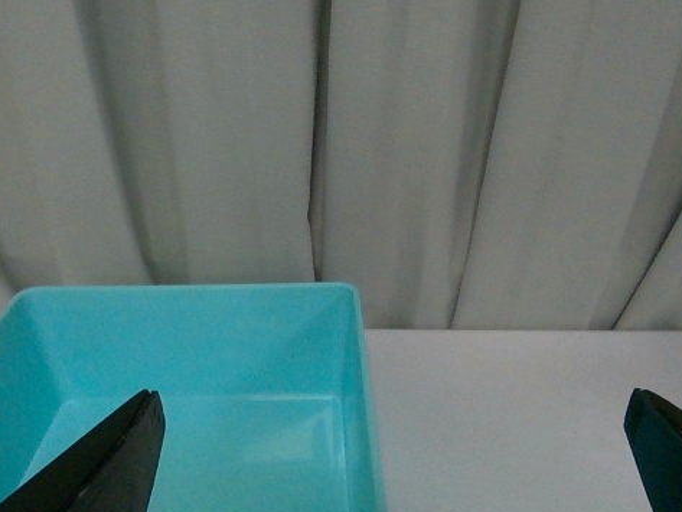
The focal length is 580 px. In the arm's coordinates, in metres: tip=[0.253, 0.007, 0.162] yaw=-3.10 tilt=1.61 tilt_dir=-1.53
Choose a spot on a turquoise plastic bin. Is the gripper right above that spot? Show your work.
Turquoise plastic bin: pixel (359, 354)
Where the gripper would land: below the picture
Gap right in the picture ≈ 0.009 m
Gap up in the picture ≈ 0.197 m
Picture right, in the arm's axes = (cos(yaw), sin(yaw)) = (cos(-3.10), sin(-3.10)) = (-0.999, -0.042)
Picture up, in the arm's axes = (-sin(yaw), cos(yaw)) = (0.042, -0.999)
Move = gap right * picture right + gap up * picture up = 0.009 * (-0.999, -0.042) + 0.197 * (0.042, -0.999) = (-0.001, -0.197) m
Goal = tip + move = (0.253, 0.007) + (-0.001, -0.197) = (0.252, -0.190) m
Distance to move = sqrt((-0.001)^2 + (-0.197)^2) = 0.197 m
Lined up (within 0.02 m)? 0.197 >= 0.02, so no
